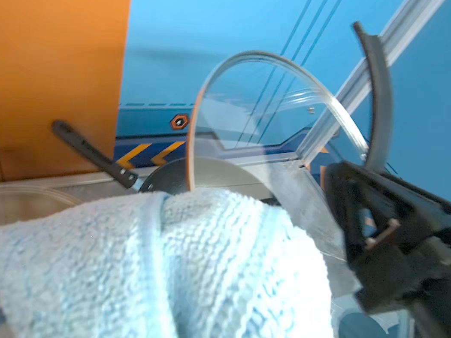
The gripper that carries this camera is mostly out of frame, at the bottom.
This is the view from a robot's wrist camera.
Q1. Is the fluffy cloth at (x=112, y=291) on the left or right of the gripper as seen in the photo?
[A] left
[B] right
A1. [A]

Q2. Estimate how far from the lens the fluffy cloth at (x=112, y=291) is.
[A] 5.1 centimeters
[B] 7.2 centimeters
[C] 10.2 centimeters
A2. [B]

